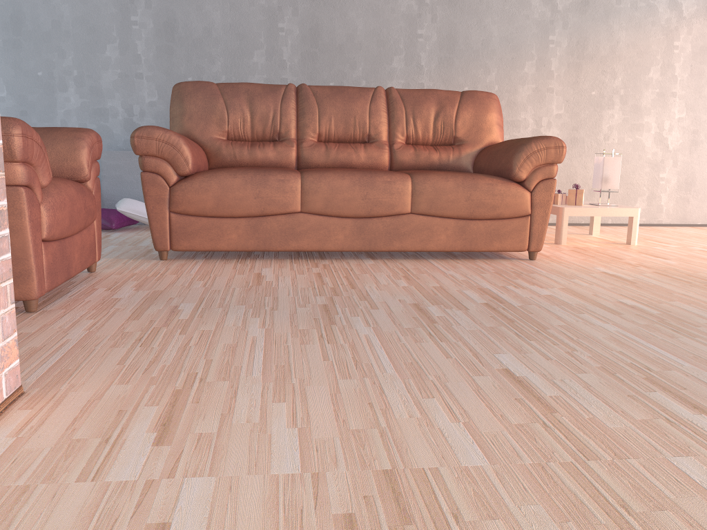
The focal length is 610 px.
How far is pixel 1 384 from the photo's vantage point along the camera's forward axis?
124 cm

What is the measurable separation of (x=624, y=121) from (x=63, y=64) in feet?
14.2

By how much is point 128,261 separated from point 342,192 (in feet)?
3.62

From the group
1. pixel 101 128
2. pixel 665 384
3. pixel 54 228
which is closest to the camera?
pixel 665 384

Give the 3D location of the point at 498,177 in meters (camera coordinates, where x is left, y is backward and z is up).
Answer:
(-0.76, -3.22, 0.46)

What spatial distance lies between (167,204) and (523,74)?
124 inches

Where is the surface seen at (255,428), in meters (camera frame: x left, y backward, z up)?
(0.19, -1.19, -0.32)

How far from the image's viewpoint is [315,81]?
15.2 ft

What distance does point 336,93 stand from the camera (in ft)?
12.3

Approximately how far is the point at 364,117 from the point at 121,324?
2.25 m

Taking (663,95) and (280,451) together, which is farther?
(663,95)

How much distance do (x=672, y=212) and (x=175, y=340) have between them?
15.5 ft

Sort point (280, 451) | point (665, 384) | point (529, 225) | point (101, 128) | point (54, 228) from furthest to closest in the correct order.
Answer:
1. point (101, 128)
2. point (529, 225)
3. point (54, 228)
4. point (665, 384)
5. point (280, 451)

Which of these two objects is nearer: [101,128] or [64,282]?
[64,282]

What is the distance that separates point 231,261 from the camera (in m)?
3.06

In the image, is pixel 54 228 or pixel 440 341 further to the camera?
pixel 54 228

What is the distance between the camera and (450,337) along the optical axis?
183cm

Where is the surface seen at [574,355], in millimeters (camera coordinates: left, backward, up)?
(-608, -1689, -248)

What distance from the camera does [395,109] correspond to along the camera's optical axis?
3.75 m

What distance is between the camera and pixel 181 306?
214 centimetres

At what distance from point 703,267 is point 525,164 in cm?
107

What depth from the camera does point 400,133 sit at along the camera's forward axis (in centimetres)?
373

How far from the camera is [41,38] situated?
436cm
